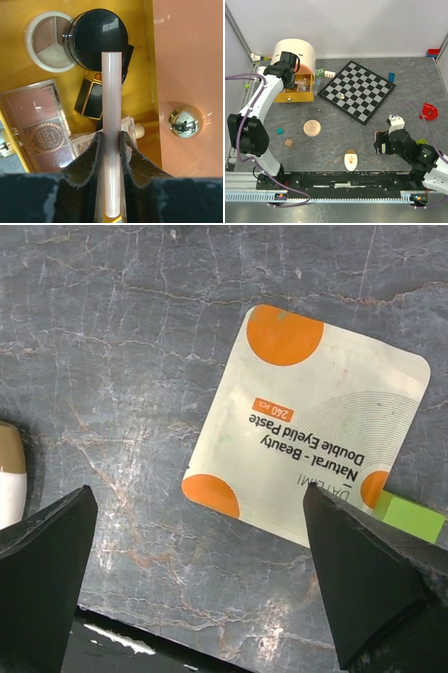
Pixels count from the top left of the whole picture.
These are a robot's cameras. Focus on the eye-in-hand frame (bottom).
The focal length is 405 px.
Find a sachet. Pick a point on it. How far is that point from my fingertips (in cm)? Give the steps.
Where the fingertips would meet: pixel (199, 495), depth ≈ 15.0 cm
Sachet: pixel (304, 425), depth ≈ 21.2 cm
Ahead = object depth − fingertip depth = 21.2 − 15.0 = 6.2 cm
Right of the fingertips ≈ 5.5 cm
Down from the fingertips ≈ -2.9 cm
Distance = √(ahead² + right² + down²) = √(6.2² + 5.5² + (-2.9)²) = 8.8 cm
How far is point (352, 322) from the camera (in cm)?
20.8
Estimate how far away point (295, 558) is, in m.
0.219
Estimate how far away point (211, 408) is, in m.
0.223
